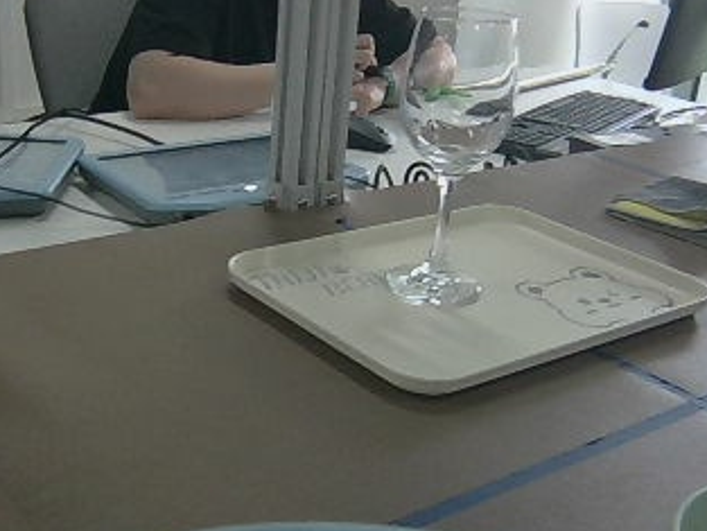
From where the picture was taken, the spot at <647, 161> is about one hundred thirteen centimetres away.
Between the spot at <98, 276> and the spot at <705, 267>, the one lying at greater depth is the spot at <705, 267>.
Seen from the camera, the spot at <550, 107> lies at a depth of one hundred sixty-seven centimetres.
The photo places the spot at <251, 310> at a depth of sixty-nine centimetres.
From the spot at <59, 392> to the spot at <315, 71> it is thirty-nine centimetres.
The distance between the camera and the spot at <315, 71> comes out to eighty-five centimetres.
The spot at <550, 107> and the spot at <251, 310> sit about one hundred eight centimetres from each other.
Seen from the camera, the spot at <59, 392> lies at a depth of fifty-seven centimetres.
